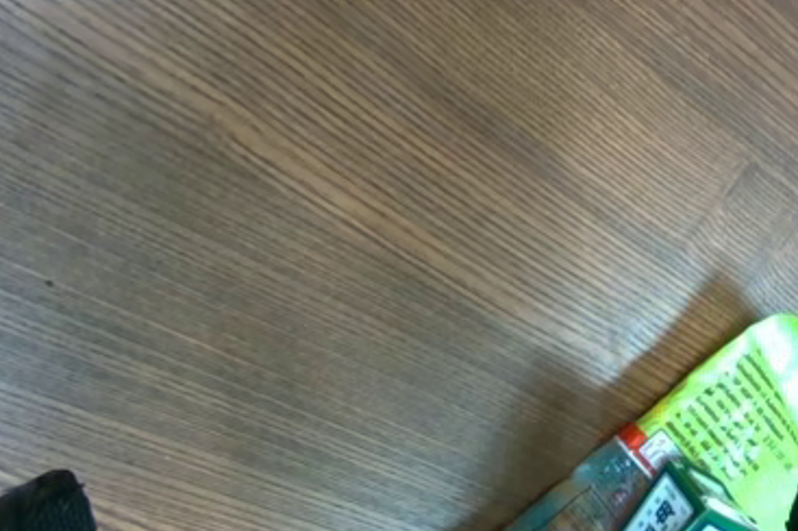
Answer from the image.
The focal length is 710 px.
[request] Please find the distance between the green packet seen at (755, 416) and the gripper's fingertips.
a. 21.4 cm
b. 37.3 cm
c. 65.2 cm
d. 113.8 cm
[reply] a
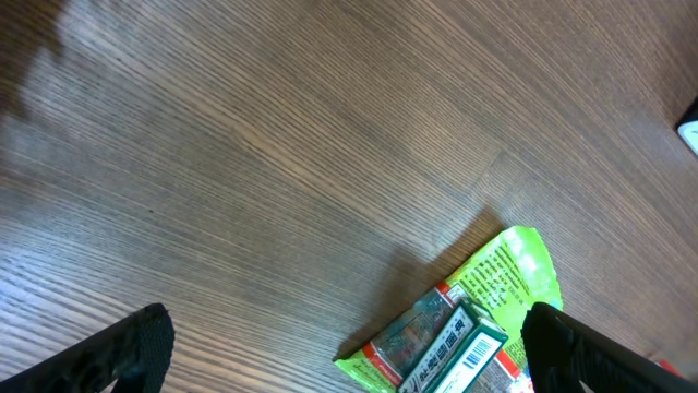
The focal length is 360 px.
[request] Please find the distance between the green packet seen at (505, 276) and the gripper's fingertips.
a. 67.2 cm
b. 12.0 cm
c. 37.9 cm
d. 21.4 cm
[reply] d
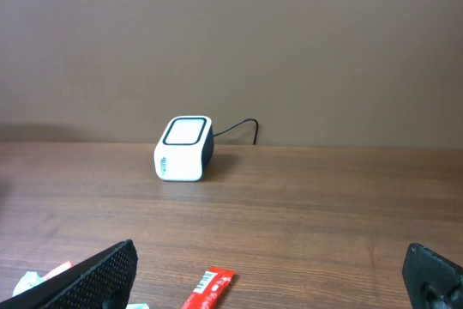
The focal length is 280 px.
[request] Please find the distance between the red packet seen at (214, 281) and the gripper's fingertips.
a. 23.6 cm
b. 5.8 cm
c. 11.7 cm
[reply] a
